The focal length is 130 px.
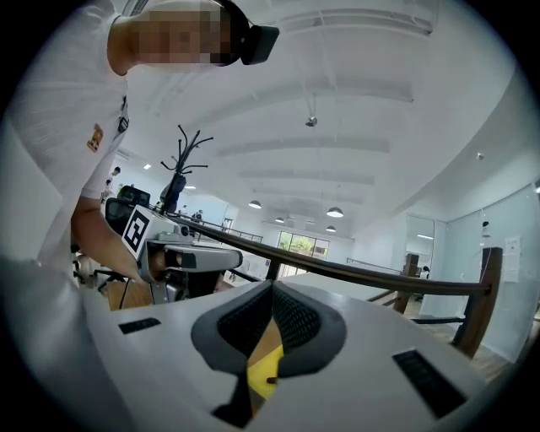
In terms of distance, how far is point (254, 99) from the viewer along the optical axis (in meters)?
2.44

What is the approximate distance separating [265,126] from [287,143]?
2.826 ft

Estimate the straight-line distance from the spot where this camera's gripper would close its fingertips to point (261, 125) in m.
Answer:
4.19

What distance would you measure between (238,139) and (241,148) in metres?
0.42

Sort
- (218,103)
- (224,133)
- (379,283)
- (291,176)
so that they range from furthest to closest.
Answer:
(291,176) > (224,133) > (218,103) > (379,283)

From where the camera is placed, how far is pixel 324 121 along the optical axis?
102.38 inches

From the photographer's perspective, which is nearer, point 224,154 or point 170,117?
point 170,117

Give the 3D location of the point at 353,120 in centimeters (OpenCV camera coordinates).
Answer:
(193.8, -229.8, 226.4)

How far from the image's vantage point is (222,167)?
19.074 feet

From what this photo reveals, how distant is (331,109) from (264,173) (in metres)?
3.90

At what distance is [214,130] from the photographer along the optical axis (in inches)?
145.59

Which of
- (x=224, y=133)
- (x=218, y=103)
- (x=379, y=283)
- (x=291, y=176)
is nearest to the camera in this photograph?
(x=379, y=283)

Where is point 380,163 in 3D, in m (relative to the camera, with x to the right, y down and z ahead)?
(3.441, -1.715, 3.116)

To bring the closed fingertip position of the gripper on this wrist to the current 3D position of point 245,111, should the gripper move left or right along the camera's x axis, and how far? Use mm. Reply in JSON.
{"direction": "left", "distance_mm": 691}

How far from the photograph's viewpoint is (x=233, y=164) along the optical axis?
555.8 centimetres

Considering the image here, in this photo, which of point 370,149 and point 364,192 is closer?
point 370,149

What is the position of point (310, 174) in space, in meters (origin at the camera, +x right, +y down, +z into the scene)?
(1.598, -1.768, 4.929)

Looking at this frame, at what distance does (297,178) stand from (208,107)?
401.9cm

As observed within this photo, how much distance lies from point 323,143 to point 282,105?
63.68 inches

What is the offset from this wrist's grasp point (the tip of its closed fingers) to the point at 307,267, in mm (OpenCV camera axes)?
(212, 234, 581)

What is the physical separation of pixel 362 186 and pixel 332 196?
1.47 metres

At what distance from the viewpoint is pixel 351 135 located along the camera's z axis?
8.885 feet

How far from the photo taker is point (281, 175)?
5372 millimetres

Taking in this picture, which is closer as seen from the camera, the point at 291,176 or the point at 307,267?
the point at 307,267

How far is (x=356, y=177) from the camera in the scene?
4.20 m

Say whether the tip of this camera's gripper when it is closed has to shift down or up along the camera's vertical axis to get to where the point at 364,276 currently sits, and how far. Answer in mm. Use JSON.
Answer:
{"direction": "down", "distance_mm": 259}

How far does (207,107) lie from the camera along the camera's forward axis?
2769 mm
